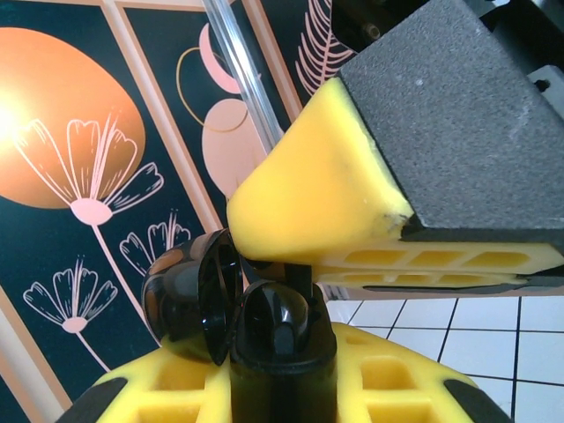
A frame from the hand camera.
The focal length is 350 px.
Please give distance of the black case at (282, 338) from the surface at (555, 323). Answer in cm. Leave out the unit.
61.4
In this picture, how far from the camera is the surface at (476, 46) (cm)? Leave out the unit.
6.6
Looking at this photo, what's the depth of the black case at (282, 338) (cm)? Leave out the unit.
6.1
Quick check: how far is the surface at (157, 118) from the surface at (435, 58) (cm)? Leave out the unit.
63.3
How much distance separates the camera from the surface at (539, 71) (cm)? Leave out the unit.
6.9
